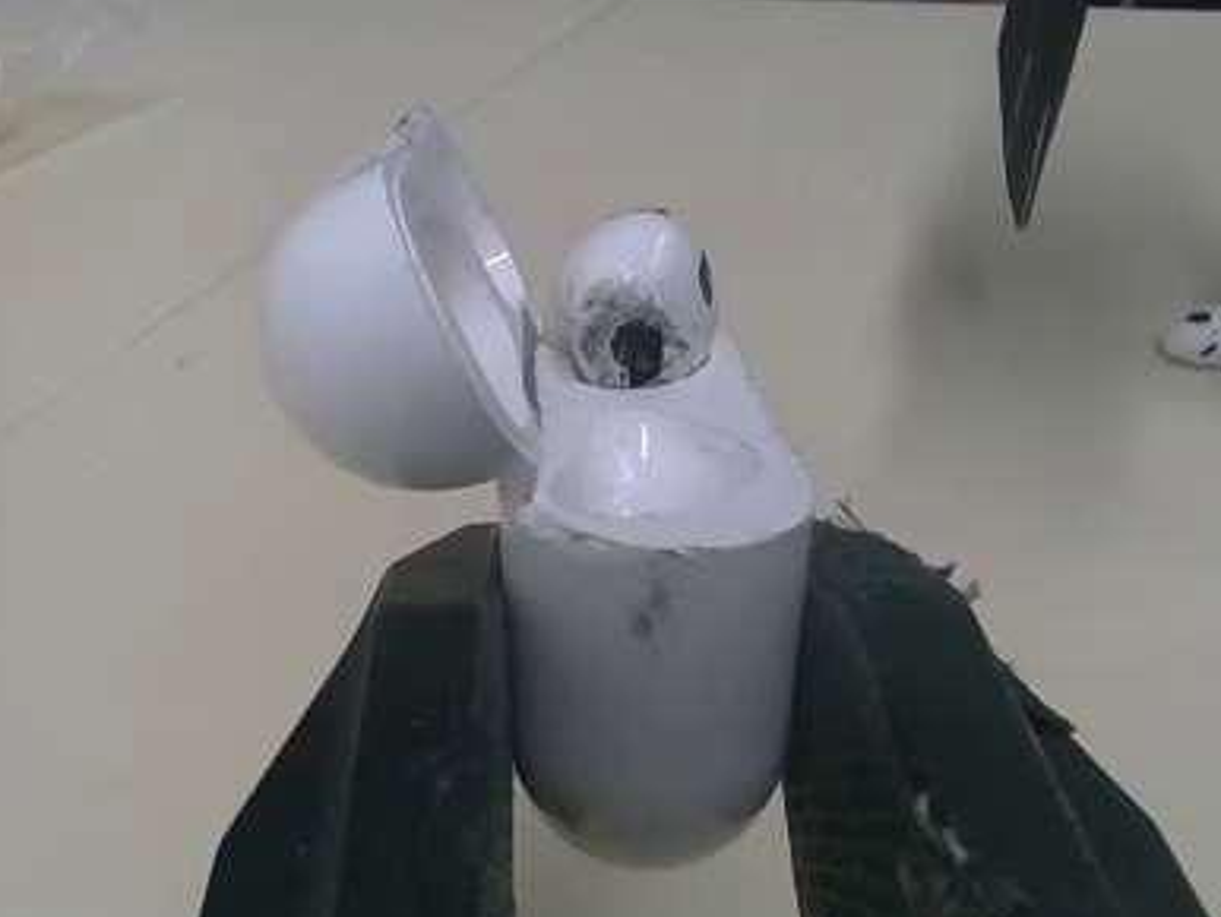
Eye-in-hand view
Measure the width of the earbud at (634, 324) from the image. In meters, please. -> 0.01 meters
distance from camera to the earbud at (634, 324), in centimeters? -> 8 centimeters
